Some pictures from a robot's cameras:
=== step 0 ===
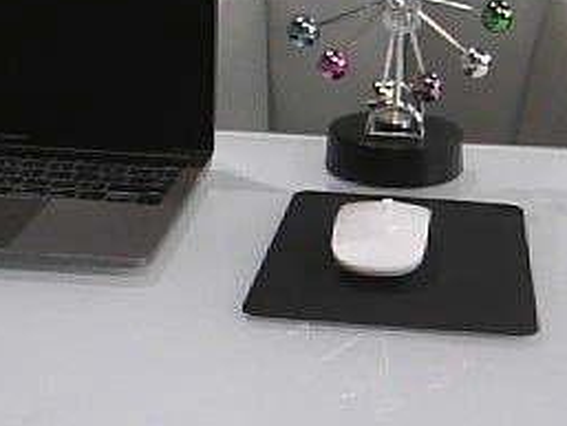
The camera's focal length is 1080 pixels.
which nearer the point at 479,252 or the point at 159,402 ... The point at 159,402
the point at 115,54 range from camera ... 815 millimetres
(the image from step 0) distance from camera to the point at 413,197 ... 774 millimetres
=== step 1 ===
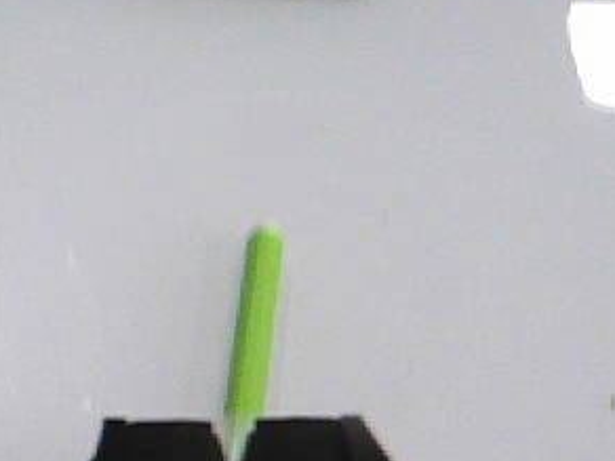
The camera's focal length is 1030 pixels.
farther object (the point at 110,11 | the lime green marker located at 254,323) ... The point at 110,11
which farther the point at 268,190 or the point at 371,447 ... The point at 268,190
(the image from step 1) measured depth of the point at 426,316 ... 442 millimetres
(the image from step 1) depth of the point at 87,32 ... 526 millimetres
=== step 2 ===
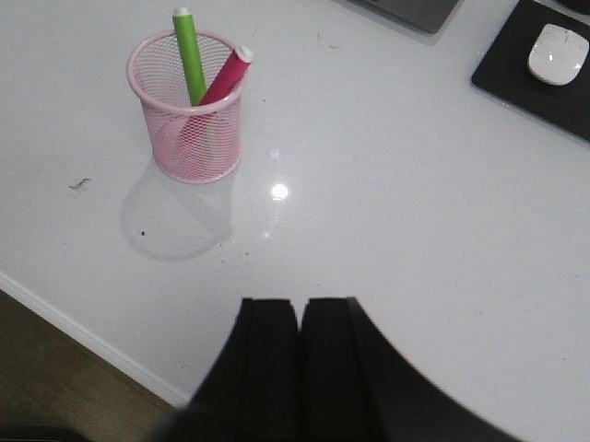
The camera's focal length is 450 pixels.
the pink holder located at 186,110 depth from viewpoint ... 328 millimetres
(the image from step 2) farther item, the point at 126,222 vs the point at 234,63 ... The point at 126,222
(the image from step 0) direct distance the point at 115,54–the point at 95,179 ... 106 millimetres
